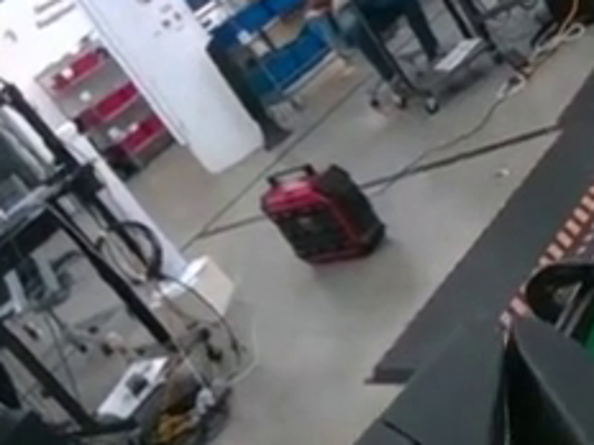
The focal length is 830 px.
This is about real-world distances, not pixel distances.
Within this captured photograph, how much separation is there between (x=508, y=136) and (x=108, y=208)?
1.767 meters

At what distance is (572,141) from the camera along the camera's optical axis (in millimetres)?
3222

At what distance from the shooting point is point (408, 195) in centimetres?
397.0

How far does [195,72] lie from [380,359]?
3.401m

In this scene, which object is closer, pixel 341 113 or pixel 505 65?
pixel 505 65

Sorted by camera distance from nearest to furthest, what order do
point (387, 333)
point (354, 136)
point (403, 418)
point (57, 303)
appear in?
point (403, 418), point (387, 333), point (57, 303), point (354, 136)

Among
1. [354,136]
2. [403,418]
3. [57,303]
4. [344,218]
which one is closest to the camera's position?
[403,418]

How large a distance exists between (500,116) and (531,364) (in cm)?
407.2

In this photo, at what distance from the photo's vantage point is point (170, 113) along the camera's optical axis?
5757 mm

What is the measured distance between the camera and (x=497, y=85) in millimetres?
4428

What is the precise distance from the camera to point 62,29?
5665 millimetres

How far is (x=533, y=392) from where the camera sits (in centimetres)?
8.3

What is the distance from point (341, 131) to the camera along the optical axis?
572.0cm

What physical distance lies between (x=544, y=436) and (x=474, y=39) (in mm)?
4940

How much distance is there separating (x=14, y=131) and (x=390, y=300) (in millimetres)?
1686

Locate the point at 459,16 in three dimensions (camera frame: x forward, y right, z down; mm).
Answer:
(4835, 973, -1229)

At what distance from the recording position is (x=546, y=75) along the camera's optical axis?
4070 mm

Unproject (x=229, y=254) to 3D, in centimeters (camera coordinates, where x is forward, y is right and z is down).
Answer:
(498.1, -37.3, 18.4)

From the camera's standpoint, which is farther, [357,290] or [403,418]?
[357,290]

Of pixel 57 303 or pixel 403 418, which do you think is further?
pixel 57 303

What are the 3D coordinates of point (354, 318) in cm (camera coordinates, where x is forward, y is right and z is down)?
(319.7, 23.1, 36.7)

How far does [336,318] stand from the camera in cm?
330.8
